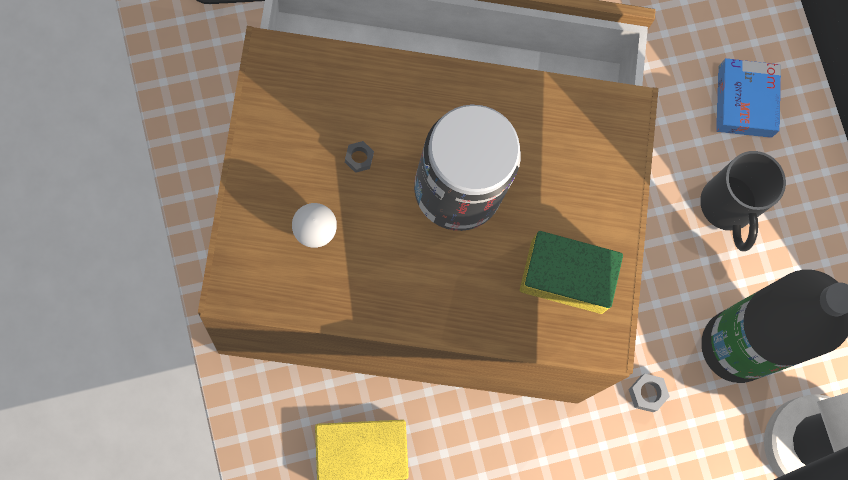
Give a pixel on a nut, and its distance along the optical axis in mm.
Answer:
[657,386], 1508 mm

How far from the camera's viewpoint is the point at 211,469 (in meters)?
2.288

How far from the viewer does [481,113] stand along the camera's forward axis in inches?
45.72

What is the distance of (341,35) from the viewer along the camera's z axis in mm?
1446

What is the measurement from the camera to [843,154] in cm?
160.6

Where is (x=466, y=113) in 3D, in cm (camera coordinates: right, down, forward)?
(3.8, -11.2, 116.0)

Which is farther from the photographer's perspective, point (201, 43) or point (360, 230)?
point (201, 43)

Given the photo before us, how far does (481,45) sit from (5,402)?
1.254 m

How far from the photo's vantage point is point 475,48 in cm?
145.5

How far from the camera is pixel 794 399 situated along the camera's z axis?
150.3cm

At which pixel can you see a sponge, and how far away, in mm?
(362, 450), 1447 mm

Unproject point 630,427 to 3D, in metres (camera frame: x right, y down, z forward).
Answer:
(0.239, 0.217, 1.508)

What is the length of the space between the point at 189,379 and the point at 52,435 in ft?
0.831

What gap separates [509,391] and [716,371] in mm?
248

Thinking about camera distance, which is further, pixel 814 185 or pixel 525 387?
pixel 814 185

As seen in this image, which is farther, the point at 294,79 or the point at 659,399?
the point at 659,399

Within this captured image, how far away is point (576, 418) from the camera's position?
1.505 m

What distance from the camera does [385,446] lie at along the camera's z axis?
145.0 centimetres

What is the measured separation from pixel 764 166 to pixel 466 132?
505 mm
